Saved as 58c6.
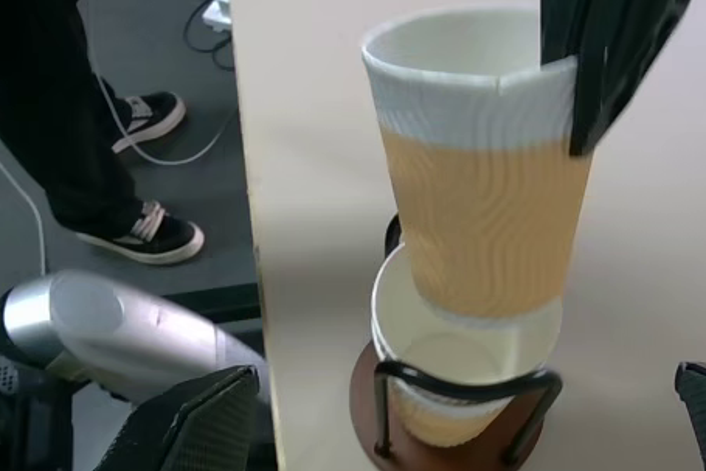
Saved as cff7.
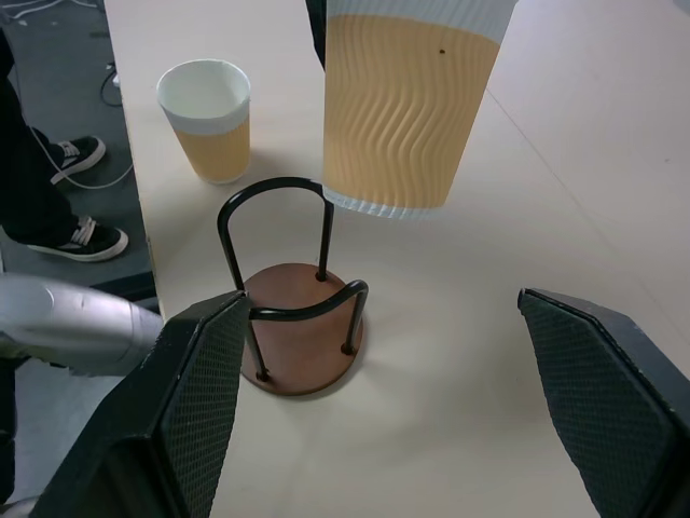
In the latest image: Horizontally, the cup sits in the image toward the left.
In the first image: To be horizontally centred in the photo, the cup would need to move left.
